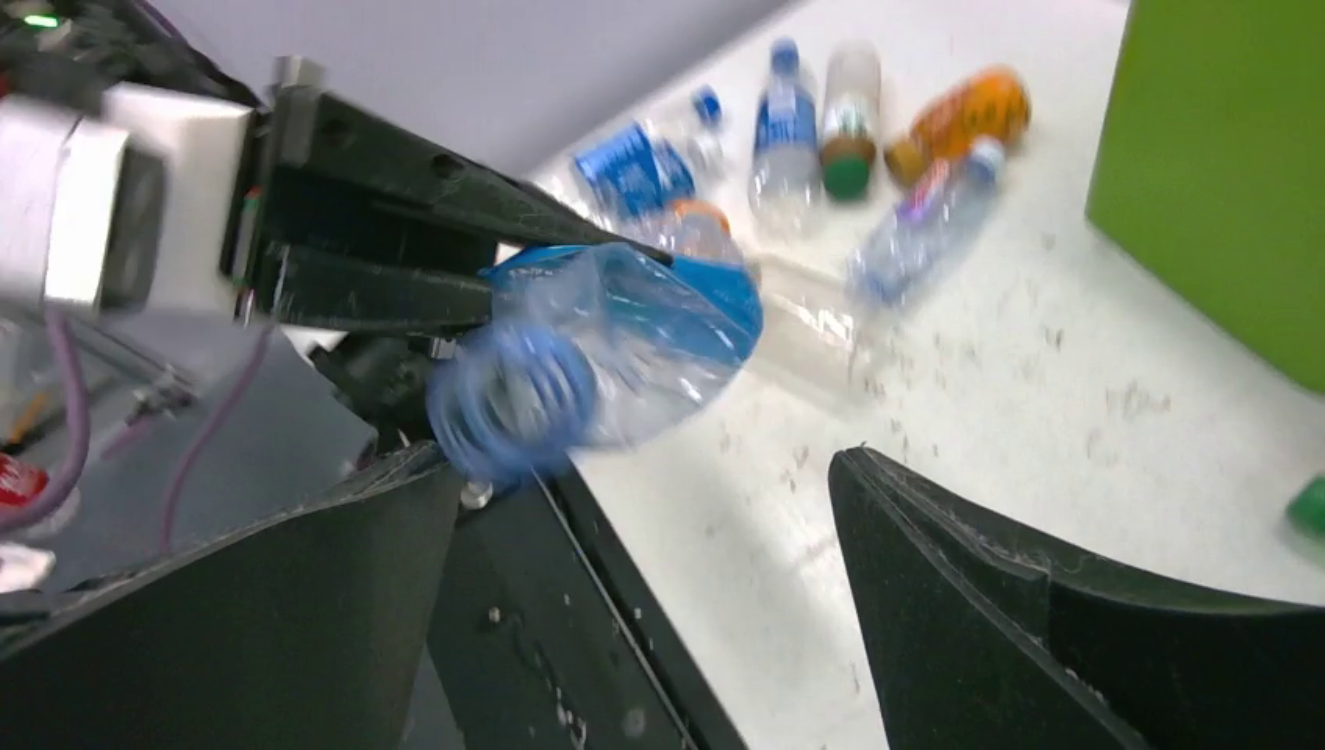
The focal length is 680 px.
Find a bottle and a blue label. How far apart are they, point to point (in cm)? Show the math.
Bottle: at (982, 108), depth ≈ 56.4 cm
Blue label: at (632, 167), depth ≈ 64.8 cm
Difference across the image ≈ 29.8 cm
Depth difference = 64.8 − 56.4 = 8.4 cm
Distance = √(difference across the image² + depth difference²) = √(29.8² + 8.4²) = 31.0 cm
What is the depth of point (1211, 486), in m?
0.419
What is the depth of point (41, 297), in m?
0.140
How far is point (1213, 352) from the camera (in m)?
0.462
